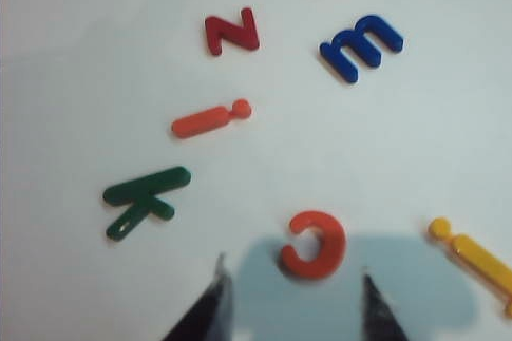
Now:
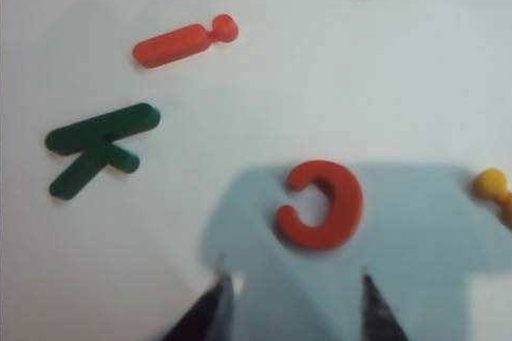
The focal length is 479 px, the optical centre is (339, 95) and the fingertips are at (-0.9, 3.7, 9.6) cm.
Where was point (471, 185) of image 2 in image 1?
[426, 230]
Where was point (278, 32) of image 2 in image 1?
[282, 112]
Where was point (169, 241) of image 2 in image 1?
[197, 272]
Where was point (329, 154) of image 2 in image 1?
[320, 205]
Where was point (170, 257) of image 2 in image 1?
[198, 284]
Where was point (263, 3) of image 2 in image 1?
[271, 90]
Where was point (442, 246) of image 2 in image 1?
[405, 276]
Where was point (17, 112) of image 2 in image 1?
[79, 172]
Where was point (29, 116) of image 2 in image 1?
[88, 175]
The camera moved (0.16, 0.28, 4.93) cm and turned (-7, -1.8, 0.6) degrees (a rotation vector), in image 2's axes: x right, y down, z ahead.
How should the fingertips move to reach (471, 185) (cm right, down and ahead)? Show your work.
In image 1: (426, 230)
Lens distortion: small
With the camera's turn undone = (426, 230) rotated by (7, 1.8, -0.6) degrees = (440, 168)
Shift in x = 440 - 471 = -31 px
Pixels from centre = 440 - 339 = 101 px
Depth = (focal length · move right - pixels from centre · move ahead) / shift = (479 · 0.16 - 101 · 4.93) / (-31) = (76.64 - 497.93) / (-31) = -421.29 / (-31) = 13.6 cm
Right of the camera = (x - centre x) · depth / focal length = (471 - 339) · 13.6 / 479 = 3.7 cm
Down from the camera = (y - centre y) · depth / focal length = (185 - 95) · 13.6 / 479 = 2.6 cm
From the fingertips = (right, down, depth) - fingertips = (3.7, 2.6, 13.6) - (-0.9, 3.7, 9.6) = (4.6, -1.1, 4.0) cm
If I closed now, would that point be between the fingertips? no
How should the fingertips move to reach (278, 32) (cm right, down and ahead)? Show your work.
In image 1: (282, 112)
Lens distortion: small
With the camera's turn undone = (282, 112) rotated by (7, 1.8, -0.6) degrees = (297, 54)
Shift in y = 54 - 32 = 22 px
Pixels from centre = 54 - 95 = -41 px
Depth = (focal length · move down - pixels from centre · move ahead) / shift = (479 · 0.28 - (-41) · 4.93) / 22 = (134.12 - (-202.13)) / 22 = 336.25 / 22 = 15.3 cm
Right of the camera = (x - centre x) · depth / focal length = (278 - 339) · 15.3 / 479 = -1.9 cm
Down from the camera = (y - centre y) · depth / focal length = (32 - 95) · 15.3 / 479 = -2.0 cm
From the fingertips = (right, down, depth) - fingertips = (-1.9, -2.0, 15.3) - (-0.9, 3.7, 9.6) = (-1.0, -5.7, 5.7) cm
If I closed now, would that point be between the fingertips? no
